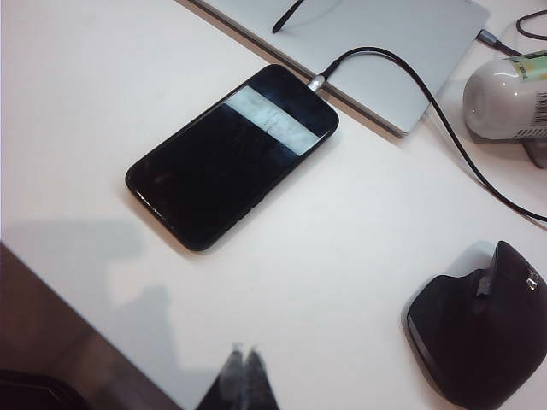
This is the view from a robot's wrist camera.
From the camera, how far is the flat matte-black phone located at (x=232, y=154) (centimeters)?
Close to 29.6cm.
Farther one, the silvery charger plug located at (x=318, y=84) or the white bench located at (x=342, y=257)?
The silvery charger plug lies farther out.
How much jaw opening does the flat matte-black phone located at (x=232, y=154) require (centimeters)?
Maybe 8.1cm.
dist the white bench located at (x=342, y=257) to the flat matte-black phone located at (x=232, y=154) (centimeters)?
They're about 11.4cm apart.
